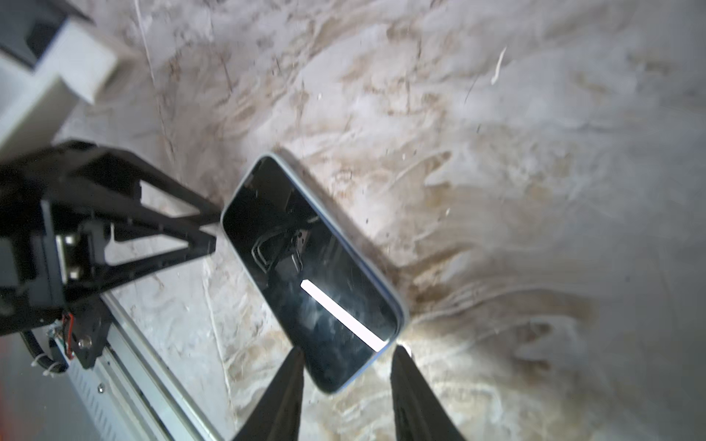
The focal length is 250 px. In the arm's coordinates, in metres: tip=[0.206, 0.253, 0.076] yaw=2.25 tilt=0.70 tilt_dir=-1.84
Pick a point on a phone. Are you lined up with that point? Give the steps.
Phone: pixel (332, 299)
Where the gripper would land, going straight down: (387, 320)
Error right in the picture ≈ -0.035 m
Error up in the picture ≈ 0.008 m
Picture right, in the arm's axes = (cos(yaw), sin(yaw)) = (cos(2.25), sin(2.25)) = (-0.628, 0.778)
Picture up, in the arm's axes = (-sin(yaw), cos(yaw)) = (-0.778, -0.628)
Move = error right * picture right + error up * picture up = -0.035 * (-0.628, 0.778) + 0.008 * (-0.778, -0.628) = (0.016, -0.032) m
Goal = tip + move = (0.206, 0.253) + (0.016, -0.032) = (0.222, 0.221) m
Distance to move = sqrt(0.016^2 + (-0.032)^2) = 0.036 m
Lined up (within 0.02 m)? 0.036 >= 0.02, so no
